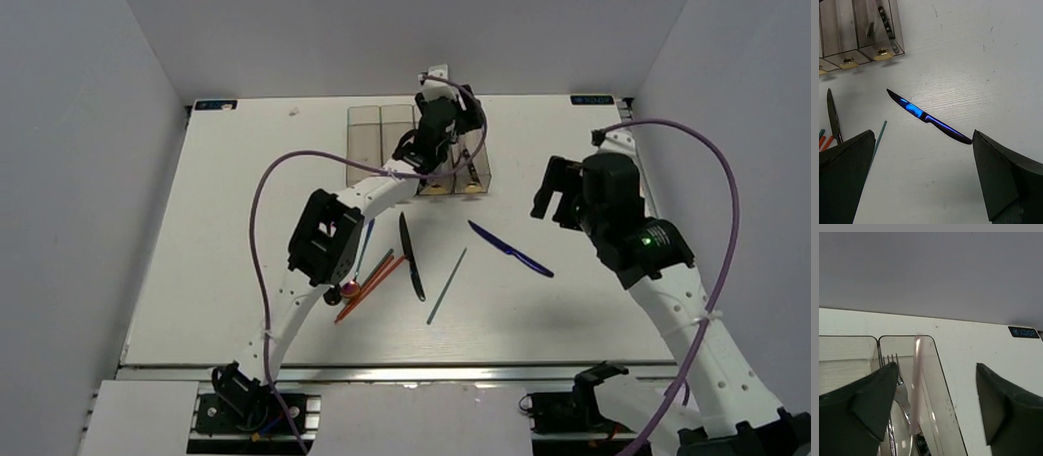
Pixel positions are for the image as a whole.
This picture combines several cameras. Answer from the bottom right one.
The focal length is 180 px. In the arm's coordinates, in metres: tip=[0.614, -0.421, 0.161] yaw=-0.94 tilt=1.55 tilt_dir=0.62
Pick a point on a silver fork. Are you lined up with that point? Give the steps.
Silver fork: at (902, 395)
Spot straight below the gripper: (896, 413)
Error right in the image ≈ 0.005 m
Error up in the image ≈ 0.025 m
Image right, in the arm's axes = (cos(yaw), sin(yaw)) = (cos(-0.94), sin(-0.94)) = (0.590, -0.808)
Image up, in the arm's axes = (-sin(yaw), cos(yaw)) = (0.808, 0.590)
Move = error right · image right + error up · image up = 0.005 · (0.590, -0.808) + 0.025 · (0.808, 0.590) = (0.023, 0.011) m
Goal = tip + move = (0.614, -0.421) + (0.023, 0.011) = (0.637, -0.410) m
Distance to move = √(0.023² + 0.011²) = 0.025 m
Lined up (within 0.02 m)? 0.025 ≥ 0.02, so no
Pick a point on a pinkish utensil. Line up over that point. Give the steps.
Pinkish utensil: at (917, 381)
Spot straight below the gripper: (896, 413)
Error right in the image ≈ 0.024 m
Error up in the image ≈ 0.050 m
Image right, in the arm's axes = (cos(yaw), sin(yaw)) = (cos(-0.94), sin(-0.94)) = (0.590, -0.808)
Image up, in the arm's axes = (-sin(yaw), cos(yaw)) = (0.808, 0.590)
Move = error right · image right + error up · image up = 0.024 · (0.590, -0.808) + 0.050 · (0.808, 0.590) = (0.055, 0.010) m
Goal = tip + move = (0.614, -0.421) + (0.055, 0.010) = (0.669, -0.411) m
Distance to move = √(0.055² + 0.010²) = 0.056 m
Lined up before moving (within 0.02 m)? 0.056 ≥ 0.02, so no
